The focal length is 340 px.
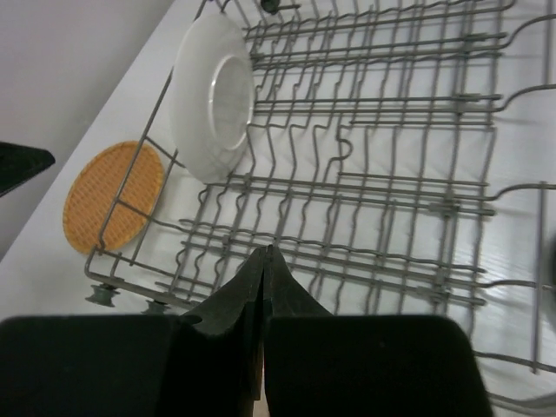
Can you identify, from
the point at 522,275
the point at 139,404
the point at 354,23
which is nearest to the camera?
the point at 139,404

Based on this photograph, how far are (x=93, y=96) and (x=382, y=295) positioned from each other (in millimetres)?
609

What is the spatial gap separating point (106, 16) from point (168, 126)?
26.6cm

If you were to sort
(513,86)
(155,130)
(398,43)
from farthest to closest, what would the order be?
(155,130) → (398,43) → (513,86)

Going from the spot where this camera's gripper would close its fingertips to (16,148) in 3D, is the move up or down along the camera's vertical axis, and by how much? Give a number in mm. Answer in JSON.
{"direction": "up", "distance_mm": 69}

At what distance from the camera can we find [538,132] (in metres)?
0.33

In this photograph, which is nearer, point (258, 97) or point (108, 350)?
point (108, 350)

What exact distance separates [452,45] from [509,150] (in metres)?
0.15

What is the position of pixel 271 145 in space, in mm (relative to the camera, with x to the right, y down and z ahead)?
(-10, -83, 435)

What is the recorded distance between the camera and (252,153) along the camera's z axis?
1.423 ft

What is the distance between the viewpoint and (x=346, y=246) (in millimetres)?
355

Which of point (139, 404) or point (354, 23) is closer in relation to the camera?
point (139, 404)

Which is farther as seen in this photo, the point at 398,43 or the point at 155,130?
the point at 155,130

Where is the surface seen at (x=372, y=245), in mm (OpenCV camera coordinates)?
(94, 35, 348)

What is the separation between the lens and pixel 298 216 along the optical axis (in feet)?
1.28

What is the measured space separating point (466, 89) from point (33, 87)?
0.63m

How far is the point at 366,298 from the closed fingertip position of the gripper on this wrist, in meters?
0.21

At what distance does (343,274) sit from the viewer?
0.34m

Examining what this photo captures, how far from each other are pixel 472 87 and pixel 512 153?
0.295 feet

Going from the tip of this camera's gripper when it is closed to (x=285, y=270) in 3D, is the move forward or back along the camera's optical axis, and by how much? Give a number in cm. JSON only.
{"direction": "back", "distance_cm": 3.5}

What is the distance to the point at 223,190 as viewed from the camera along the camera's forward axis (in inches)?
17.44

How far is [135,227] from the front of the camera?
1.469 feet

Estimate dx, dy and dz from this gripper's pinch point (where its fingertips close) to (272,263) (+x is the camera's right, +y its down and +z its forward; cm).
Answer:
(0.3, -0.1, -2.9)

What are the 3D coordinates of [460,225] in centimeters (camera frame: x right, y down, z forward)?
(17.2, 1.4, 32.5)

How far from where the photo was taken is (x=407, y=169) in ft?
1.20

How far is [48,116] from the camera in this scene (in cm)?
57.6

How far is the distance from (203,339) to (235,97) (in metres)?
0.37
